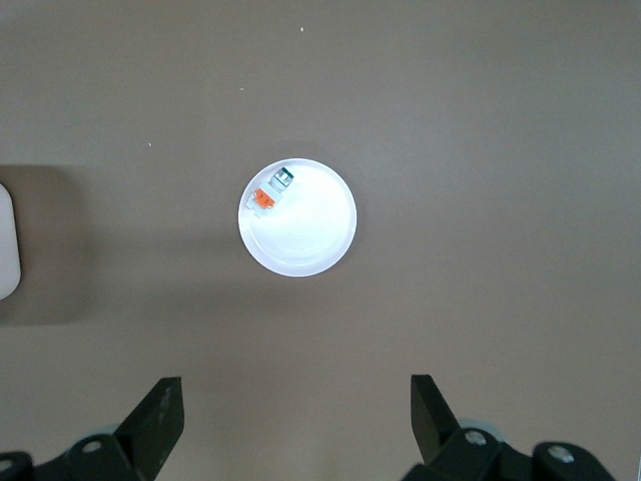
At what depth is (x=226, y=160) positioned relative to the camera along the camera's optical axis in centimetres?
60.5

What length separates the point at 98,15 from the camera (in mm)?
573

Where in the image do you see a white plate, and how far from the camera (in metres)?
[311,246], 0.624 metres

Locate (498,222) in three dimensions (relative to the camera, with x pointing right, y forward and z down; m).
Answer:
(0.285, 0.627, -0.031)

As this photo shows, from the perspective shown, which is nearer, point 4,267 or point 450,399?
point 4,267

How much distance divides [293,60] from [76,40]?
327 mm

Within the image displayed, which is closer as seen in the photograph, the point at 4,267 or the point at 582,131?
the point at 4,267

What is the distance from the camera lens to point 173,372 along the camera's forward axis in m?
0.647

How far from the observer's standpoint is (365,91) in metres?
0.596

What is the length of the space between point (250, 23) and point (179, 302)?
44.8 cm

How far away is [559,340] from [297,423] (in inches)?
18.47

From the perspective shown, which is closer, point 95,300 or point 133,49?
point 133,49

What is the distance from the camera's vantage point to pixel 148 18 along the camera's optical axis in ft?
1.887

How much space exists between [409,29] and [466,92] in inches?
5.12

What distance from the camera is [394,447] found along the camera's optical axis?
67.4 centimetres

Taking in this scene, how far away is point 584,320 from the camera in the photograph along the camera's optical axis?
652 millimetres

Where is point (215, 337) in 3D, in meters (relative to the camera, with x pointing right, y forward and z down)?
(-0.177, 0.641, 0.157)

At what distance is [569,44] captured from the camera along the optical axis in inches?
23.38
